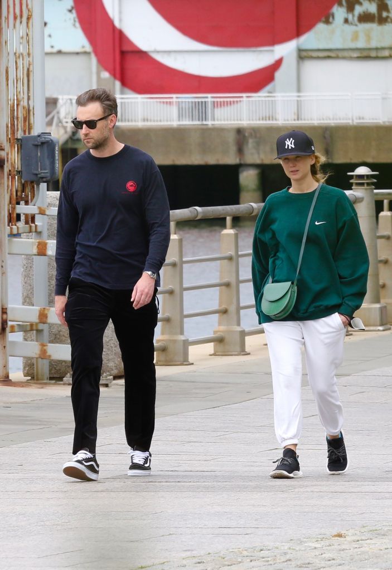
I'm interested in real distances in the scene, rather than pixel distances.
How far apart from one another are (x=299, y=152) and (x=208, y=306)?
77.9ft

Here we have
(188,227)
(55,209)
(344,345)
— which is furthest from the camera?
(188,227)

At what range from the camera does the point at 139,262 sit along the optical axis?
11937mm

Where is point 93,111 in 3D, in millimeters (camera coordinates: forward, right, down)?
(11844, -426, -721)

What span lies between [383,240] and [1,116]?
8.42m

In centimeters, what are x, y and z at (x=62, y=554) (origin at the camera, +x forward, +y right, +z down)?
(887, -42, 84)

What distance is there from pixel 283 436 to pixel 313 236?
0.85 meters

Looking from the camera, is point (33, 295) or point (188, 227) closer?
point (33, 295)

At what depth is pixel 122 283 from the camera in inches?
468

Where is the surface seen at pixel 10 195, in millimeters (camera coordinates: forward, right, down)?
(18453, -1198, -583)

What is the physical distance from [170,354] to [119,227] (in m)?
8.80

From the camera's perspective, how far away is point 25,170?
1825 centimetres

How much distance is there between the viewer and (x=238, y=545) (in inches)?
356

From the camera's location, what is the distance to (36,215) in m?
19.5

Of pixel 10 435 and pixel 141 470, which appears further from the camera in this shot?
pixel 10 435

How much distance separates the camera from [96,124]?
1180 cm

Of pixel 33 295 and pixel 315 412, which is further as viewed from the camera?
pixel 33 295

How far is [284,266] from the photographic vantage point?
11.9 meters

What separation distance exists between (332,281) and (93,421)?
3.76ft

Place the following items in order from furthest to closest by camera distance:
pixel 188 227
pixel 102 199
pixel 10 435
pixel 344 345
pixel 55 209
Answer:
pixel 188 227 > pixel 344 345 > pixel 55 209 > pixel 10 435 > pixel 102 199

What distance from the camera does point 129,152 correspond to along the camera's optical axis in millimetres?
11953

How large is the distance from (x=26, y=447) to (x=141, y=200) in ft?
6.39

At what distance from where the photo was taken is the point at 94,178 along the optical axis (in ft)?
38.9
